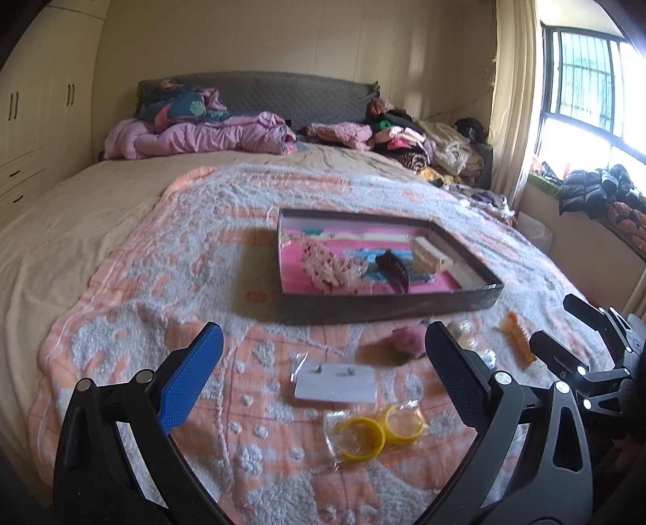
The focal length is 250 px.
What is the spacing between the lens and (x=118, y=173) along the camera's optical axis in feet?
2.470

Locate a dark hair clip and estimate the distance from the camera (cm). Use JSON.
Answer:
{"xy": [393, 268], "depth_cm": 32.1}

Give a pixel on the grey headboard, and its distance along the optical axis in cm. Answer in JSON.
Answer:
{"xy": [262, 89], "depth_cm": 166.7}

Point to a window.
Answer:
(589,92)

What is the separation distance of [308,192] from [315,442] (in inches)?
22.29

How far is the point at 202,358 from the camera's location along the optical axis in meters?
0.083

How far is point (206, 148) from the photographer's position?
3.726 ft

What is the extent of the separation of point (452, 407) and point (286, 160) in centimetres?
110.4

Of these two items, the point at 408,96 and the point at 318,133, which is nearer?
the point at 318,133

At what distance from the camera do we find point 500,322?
0.876 feet

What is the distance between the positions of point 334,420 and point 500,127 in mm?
2236

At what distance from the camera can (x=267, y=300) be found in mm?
262

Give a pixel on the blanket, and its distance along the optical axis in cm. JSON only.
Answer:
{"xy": [121, 315], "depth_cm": 19.3}

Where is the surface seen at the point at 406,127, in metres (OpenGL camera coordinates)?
(0.634, 0.973, -1.614)

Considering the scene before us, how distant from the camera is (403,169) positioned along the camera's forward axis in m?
1.189

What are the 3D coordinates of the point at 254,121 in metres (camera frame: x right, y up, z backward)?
(-0.356, 0.718, -1.146)

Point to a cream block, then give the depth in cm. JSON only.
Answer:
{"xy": [429, 254], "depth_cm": 33.1}

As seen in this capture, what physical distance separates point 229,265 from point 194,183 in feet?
1.409

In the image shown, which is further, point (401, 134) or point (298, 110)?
point (298, 110)

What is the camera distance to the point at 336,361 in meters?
0.207

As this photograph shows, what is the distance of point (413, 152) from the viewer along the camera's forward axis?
5.236ft

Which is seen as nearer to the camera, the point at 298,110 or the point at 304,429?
the point at 304,429
